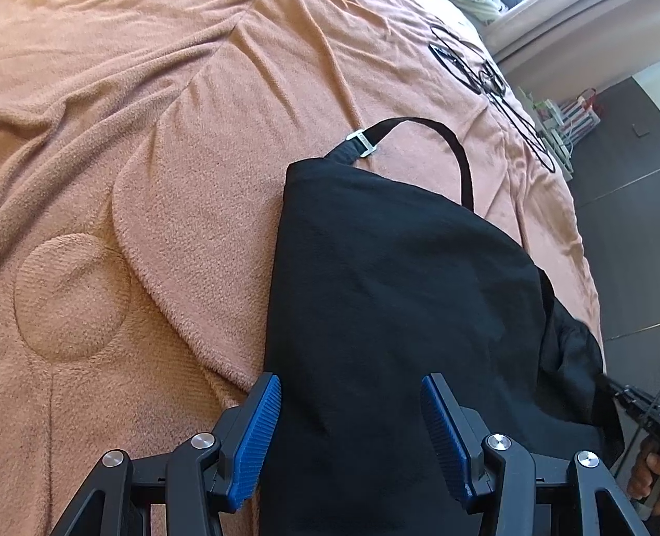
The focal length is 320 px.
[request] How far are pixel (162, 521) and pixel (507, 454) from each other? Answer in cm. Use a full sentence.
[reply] The distance separating pixel (162, 521) and pixel (507, 454) is roughly 12.3 cm.
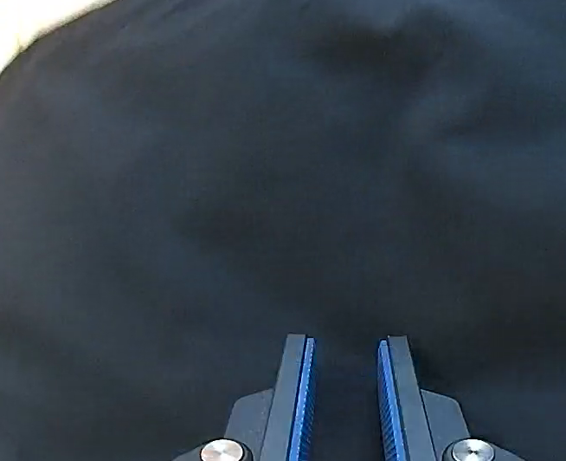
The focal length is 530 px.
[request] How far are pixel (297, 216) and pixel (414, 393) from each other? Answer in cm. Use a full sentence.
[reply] The distance separating pixel (297, 216) and pixel (414, 393) is roughly 6.4 cm.
